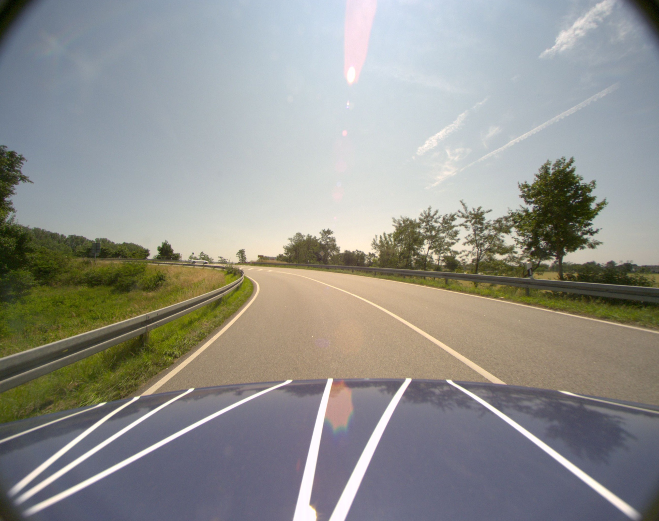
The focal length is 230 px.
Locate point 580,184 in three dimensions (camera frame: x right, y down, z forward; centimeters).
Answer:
(1062, -334, 985)

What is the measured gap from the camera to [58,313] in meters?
21.6

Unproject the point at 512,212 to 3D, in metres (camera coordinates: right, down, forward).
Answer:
(8.55, -2.40, 10.92)

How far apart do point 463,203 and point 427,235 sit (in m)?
3.78

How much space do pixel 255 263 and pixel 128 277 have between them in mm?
20418

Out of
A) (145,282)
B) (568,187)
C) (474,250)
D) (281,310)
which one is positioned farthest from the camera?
(145,282)

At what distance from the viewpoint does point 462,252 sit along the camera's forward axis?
18.4 meters

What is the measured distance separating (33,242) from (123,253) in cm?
6640

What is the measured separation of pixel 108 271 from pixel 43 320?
92.3ft

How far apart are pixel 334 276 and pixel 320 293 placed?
9819 mm

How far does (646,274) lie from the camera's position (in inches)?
301

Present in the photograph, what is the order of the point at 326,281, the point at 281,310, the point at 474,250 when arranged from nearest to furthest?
the point at 281,310 < the point at 326,281 < the point at 474,250

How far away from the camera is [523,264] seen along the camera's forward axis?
40.4 ft

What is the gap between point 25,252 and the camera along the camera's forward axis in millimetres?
24273

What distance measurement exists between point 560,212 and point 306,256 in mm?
37631

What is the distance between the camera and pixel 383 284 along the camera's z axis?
1401 centimetres

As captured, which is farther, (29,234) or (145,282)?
(145,282)

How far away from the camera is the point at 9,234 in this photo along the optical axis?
23.6 meters

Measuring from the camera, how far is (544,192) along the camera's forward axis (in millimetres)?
9823

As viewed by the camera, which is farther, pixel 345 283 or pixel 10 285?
pixel 10 285

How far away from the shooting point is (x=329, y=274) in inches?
907

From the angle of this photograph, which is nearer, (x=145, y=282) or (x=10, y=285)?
(x=10, y=285)

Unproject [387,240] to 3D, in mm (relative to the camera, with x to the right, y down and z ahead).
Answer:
(7129, -2901, 29236)
